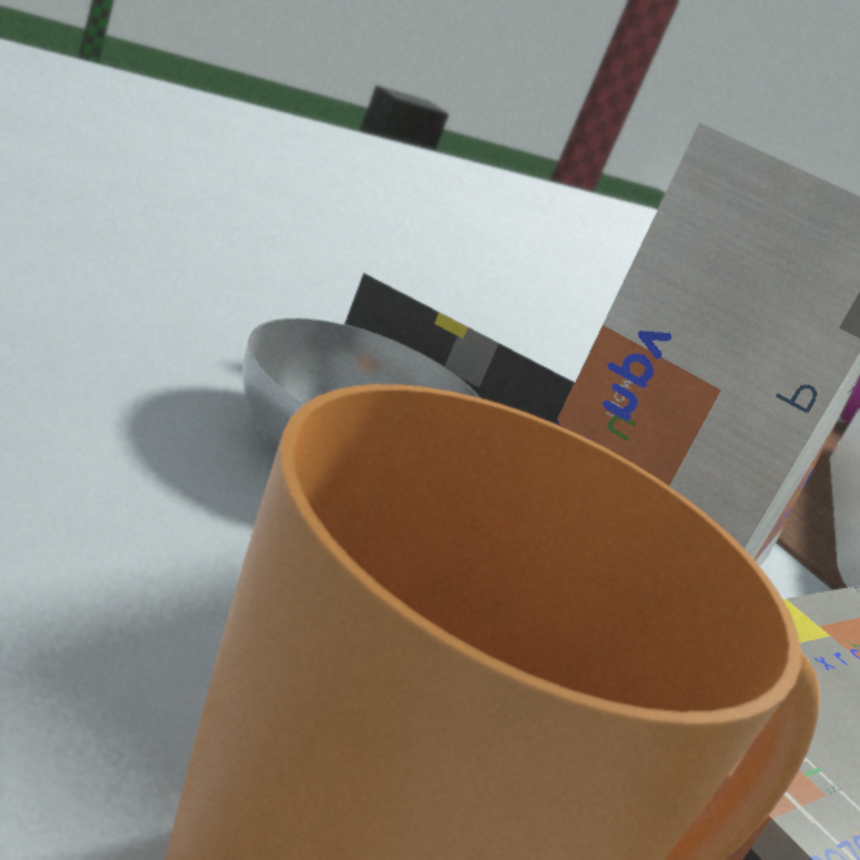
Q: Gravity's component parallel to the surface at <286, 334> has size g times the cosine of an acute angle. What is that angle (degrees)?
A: 7°.
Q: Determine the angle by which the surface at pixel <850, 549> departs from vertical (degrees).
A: 0°.
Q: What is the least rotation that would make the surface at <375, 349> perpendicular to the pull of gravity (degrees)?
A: 83°.
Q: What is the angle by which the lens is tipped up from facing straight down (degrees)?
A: 67°.
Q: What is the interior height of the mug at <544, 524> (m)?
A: 0.099 m.
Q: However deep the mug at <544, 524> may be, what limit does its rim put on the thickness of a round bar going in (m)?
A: 0.083 m.
